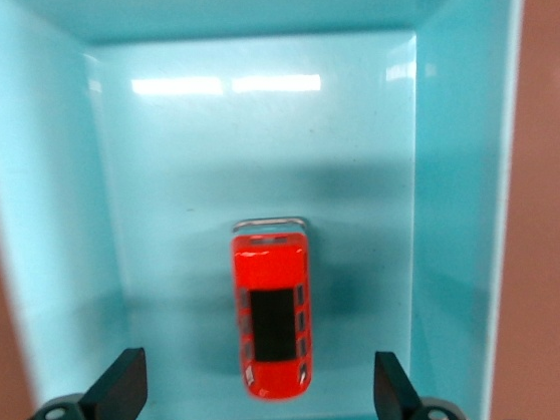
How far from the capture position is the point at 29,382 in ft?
1.026

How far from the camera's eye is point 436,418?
0.101m

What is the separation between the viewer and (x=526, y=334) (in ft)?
1.008

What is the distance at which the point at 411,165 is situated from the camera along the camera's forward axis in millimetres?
279

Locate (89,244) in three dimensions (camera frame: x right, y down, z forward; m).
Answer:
(-0.128, 0.023, 0.262)

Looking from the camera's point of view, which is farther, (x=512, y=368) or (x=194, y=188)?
(x=512, y=368)

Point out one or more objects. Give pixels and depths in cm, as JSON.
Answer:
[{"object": "blue box", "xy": [453, 230], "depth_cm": 23.1}, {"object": "bus", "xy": [272, 314], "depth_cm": 23.7}]

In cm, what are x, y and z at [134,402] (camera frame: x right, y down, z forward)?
(-5.3, 7.0, 13.9)

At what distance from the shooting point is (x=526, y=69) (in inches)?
10.56

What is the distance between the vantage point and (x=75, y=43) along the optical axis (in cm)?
25.0

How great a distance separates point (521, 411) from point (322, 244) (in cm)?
23.1

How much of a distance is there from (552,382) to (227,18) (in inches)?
14.84

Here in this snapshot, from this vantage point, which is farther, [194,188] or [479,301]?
[194,188]

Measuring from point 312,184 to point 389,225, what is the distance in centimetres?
6.6

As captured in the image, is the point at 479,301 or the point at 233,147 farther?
the point at 233,147

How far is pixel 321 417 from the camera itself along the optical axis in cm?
31.8

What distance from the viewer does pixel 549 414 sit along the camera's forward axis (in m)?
0.321

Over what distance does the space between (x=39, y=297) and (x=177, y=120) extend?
13.9 centimetres
